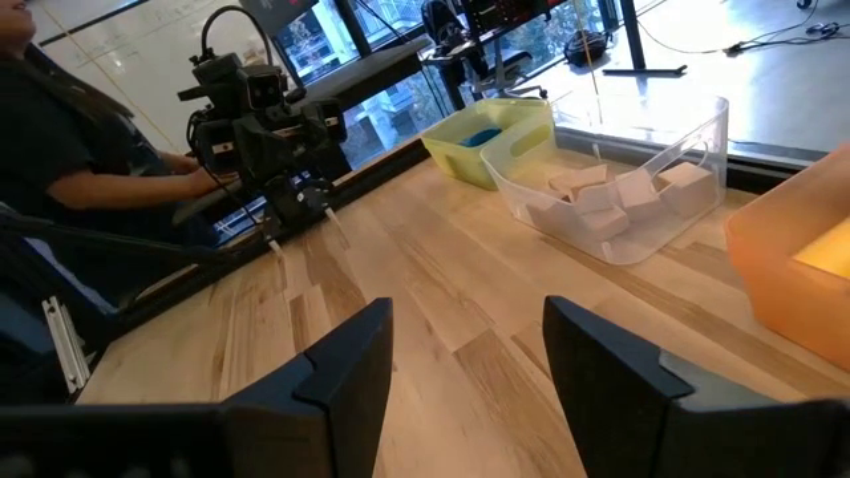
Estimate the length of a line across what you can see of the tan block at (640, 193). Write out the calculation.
Real size: about 2.6 cm
Edges: (620, 202), (654, 188)
Size in pixels = sqrt((654 - 620)^2 + (202 - 188)^2) = 37 px
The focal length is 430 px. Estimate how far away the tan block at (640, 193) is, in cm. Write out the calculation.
Depth = focal length * real size / size in pixels = 430 * 2.6 / 37 = 30.2 cm
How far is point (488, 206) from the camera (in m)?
0.535
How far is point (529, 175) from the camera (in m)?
0.556
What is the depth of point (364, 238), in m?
0.609
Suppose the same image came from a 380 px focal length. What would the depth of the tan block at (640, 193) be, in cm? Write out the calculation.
Depth = focal length * real size / size in pixels = 380 * 2.6 / 37 = 26.7 cm
